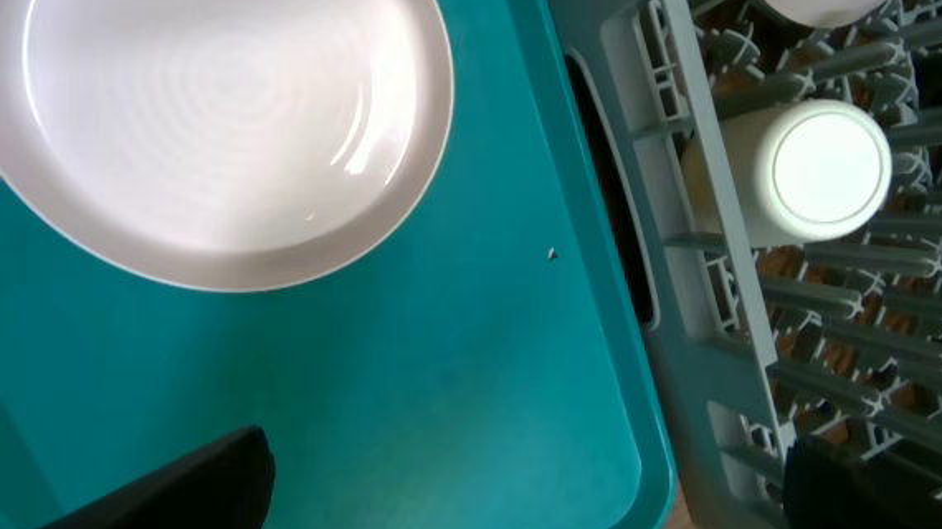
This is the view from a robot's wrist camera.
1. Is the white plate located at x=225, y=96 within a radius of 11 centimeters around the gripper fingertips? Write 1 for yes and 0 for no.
0
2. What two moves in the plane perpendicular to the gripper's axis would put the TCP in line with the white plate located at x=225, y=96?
left by 13.7 centimeters, up by 3.5 centimeters
